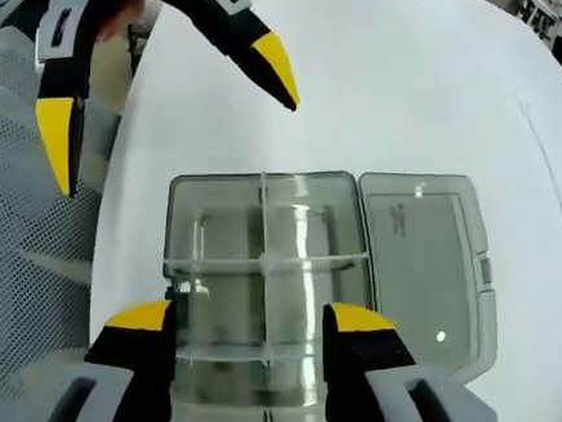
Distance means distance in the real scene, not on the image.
A straight line from pixel (x=308, y=220) to pixel (x=130, y=115) would be 0.19 metres long.
The straight-line distance between pixel (x=233, y=196) and pixel (x=227, y=351) is 0.11 metres.
Going straight from pixel (x=358, y=314) to pixel (x=179, y=78) covers 0.27 metres.
In this image, pixel (x=130, y=115) is behind pixel (x=233, y=196) by roughly 0.05 metres.
Comparing pixel (x=179, y=78) and pixel (x=308, y=220), the smaller distance from the camera belongs to pixel (x=308, y=220).
